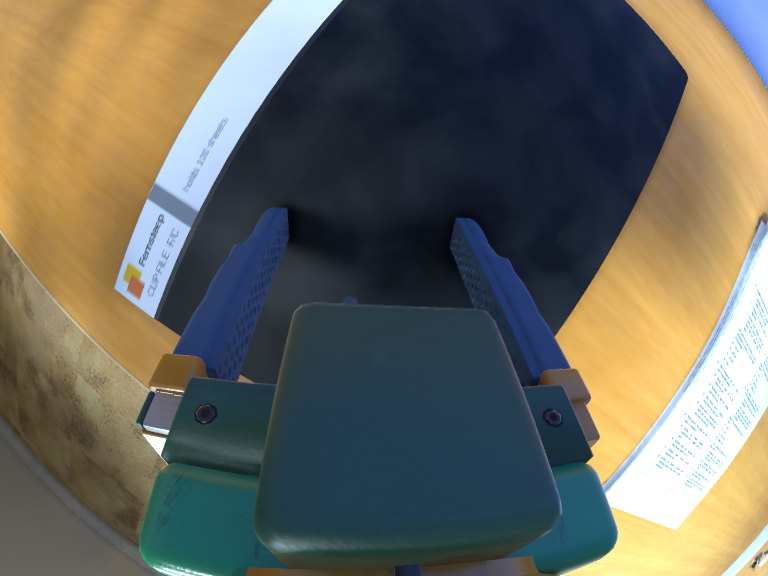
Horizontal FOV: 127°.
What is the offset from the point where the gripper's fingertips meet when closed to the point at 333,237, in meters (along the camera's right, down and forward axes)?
(-0.019, 0.005, 0.003)

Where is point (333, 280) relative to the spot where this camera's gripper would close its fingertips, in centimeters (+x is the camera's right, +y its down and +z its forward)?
(-1.9, 2.6, 0.8)

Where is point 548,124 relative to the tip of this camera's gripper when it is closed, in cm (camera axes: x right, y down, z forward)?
(9.7, -6.0, -0.5)

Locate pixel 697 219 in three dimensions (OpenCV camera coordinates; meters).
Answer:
(0.233, -0.051, 0.179)

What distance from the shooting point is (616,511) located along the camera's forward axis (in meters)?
0.232

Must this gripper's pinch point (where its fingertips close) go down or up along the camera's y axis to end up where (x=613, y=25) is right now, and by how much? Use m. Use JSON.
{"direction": "up", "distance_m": 0.143}

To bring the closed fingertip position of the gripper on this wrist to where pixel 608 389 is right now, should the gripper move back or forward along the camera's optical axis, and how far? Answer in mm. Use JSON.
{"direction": "forward", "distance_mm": 38}

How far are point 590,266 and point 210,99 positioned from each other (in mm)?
234

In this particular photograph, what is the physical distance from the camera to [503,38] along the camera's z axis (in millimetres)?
147

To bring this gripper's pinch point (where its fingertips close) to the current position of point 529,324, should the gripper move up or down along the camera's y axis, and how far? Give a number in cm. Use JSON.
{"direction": "down", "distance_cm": 4.1}

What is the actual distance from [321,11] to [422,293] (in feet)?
0.529

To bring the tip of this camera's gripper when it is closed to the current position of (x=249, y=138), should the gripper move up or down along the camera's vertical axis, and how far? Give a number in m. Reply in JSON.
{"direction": "up", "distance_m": 0.045}

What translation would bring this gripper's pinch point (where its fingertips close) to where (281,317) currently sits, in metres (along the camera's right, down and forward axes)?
(-0.048, 0.045, 0.011)

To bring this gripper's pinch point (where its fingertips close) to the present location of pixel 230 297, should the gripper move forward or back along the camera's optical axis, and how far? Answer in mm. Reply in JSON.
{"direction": "back", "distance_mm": 67}

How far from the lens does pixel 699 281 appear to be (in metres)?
0.188

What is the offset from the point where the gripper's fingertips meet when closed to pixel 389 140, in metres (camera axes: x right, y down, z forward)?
(0.009, -0.042, -0.007)

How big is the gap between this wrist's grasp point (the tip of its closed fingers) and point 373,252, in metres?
0.013

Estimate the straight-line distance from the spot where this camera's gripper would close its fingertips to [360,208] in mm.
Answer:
11

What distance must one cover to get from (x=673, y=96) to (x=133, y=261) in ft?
1.215

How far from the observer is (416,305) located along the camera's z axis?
18.1 cm
